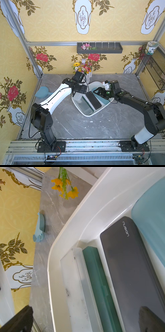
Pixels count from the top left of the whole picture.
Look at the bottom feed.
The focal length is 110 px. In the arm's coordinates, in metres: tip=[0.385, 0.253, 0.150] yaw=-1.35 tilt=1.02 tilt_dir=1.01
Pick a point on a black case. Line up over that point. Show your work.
Black case: at (133, 272)
Where the gripper would land: (142, 294)
Gap right in the picture ~ -0.010 m
Gap up in the picture ~ 0.030 m
Picture right, in the arm's axes = (cos(yaw), sin(yaw)) = (cos(-1.35), sin(-1.35)) = (0.219, -0.976)
Picture up, in the arm's axes = (-sin(yaw), cos(yaw)) = (0.976, 0.219)
Move = gap right * picture right + gap up * picture up = -0.010 * (0.219, -0.976) + 0.030 * (0.976, 0.219) = (0.027, 0.016) m
Goal = tip + move = (0.385, 0.253) + (0.027, 0.016) = (0.412, 0.269) m
Distance to move = sqrt(0.027**2 + 0.016**2) = 0.031 m
Lined up to begin with (within 0.02 m)? 0.031 >= 0.02, so no
